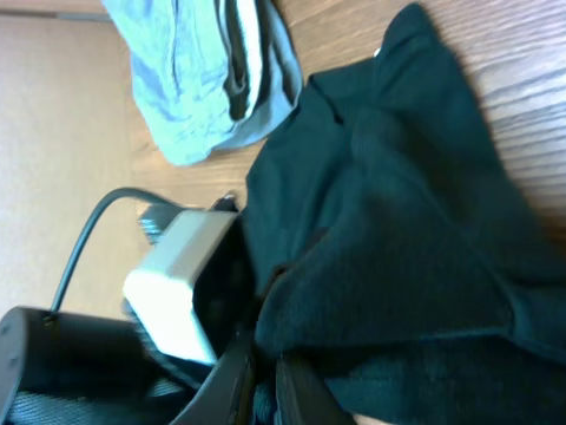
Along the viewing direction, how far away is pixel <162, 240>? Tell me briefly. Estimated at 130 millimeters.
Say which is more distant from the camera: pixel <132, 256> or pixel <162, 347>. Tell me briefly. Pixel <132, 256> is further away.
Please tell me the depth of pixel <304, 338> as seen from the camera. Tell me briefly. That's 94 millimeters.
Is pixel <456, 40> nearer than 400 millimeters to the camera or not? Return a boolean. True
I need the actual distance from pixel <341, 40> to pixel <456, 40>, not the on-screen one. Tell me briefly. It's about 116 millimeters.
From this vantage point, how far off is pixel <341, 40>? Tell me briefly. I'd say 377 millimeters.
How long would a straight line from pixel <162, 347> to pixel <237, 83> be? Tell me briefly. Just about 337 millimeters.
